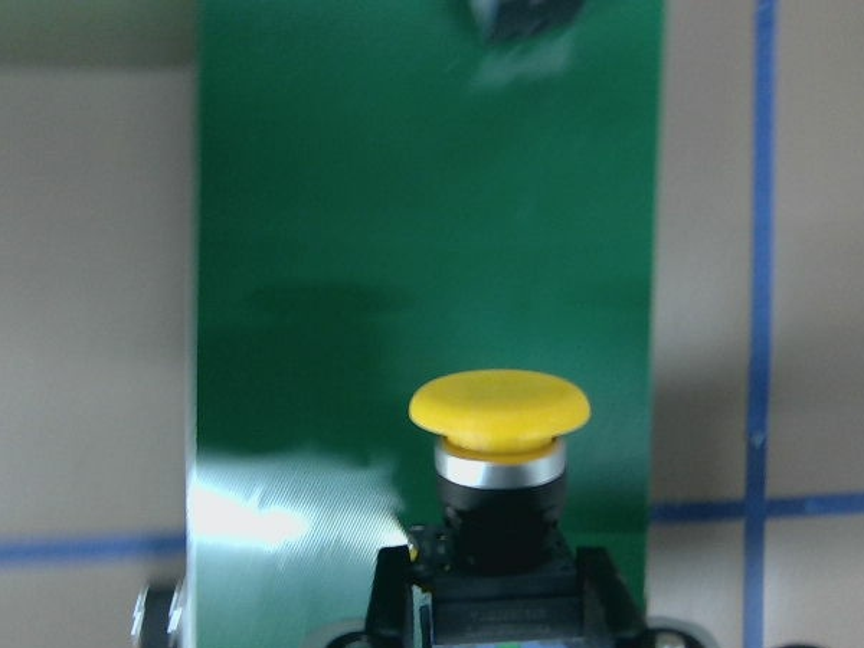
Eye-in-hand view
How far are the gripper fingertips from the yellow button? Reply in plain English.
The distance from the fingertips to the yellow button is 51 millimetres.

